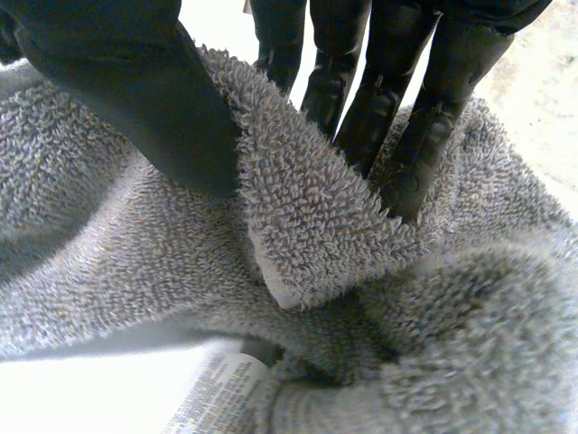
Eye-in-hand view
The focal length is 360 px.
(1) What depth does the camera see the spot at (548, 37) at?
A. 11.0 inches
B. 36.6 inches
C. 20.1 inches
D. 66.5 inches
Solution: C. 20.1 inches
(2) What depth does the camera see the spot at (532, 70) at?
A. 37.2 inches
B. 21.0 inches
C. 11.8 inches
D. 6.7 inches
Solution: B. 21.0 inches
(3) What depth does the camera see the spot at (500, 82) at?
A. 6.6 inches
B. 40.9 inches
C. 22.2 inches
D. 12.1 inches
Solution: C. 22.2 inches
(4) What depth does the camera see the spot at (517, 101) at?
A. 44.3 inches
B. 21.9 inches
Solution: B. 21.9 inches
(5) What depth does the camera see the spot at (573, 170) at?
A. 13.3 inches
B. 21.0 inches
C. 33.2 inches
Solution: B. 21.0 inches
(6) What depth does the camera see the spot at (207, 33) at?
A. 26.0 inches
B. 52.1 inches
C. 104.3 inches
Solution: A. 26.0 inches
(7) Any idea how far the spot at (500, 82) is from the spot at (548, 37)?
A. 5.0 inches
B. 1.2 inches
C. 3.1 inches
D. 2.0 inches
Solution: C. 3.1 inches
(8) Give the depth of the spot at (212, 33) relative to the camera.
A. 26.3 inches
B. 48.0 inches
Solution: A. 26.3 inches
